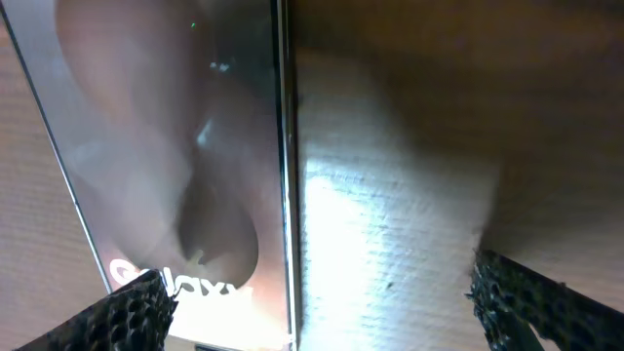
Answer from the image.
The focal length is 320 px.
Image-frame vertical shift to point the fingers at the phone at pixel x=161, y=74 - Up
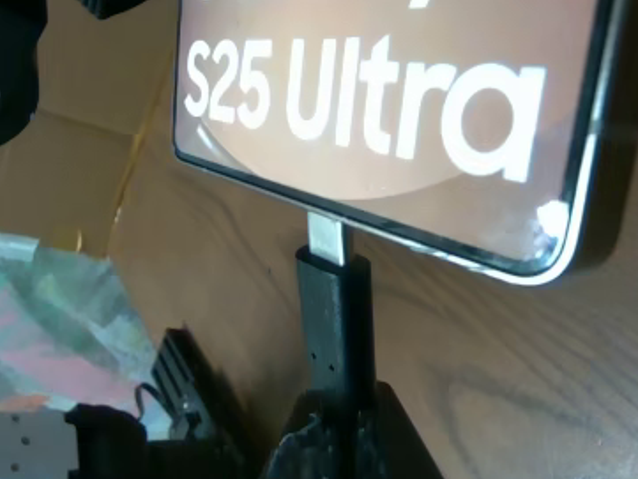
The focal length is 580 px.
Image-frame vertical shift to point the fingers at the phone at pixel x=416, y=55 - Up
